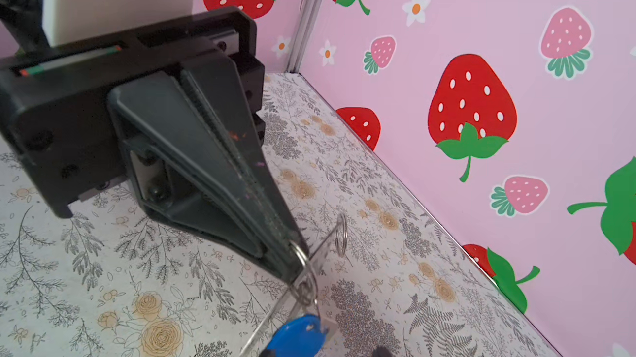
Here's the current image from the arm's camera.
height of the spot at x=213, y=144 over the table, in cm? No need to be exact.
32 centimeters
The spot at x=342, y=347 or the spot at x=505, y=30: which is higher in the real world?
The spot at x=505, y=30
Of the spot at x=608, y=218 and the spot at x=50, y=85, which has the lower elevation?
The spot at x=608, y=218
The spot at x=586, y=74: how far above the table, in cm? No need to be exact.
33 centimeters
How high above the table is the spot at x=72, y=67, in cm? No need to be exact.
32 centimeters
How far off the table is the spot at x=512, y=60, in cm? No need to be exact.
30 centimeters
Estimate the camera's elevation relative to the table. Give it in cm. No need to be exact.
39 centimeters
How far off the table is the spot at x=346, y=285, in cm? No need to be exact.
0 centimeters
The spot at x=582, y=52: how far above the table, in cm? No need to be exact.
35 centimeters
